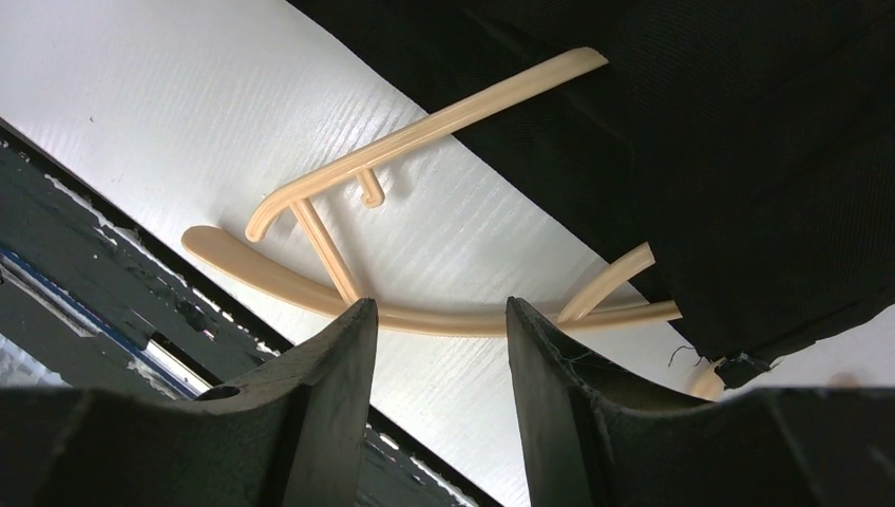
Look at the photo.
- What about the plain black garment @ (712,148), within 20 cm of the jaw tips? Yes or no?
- Yes
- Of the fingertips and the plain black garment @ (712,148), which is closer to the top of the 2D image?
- The plain black garment @ (712,148)
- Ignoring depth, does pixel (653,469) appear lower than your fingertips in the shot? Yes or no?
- Yes
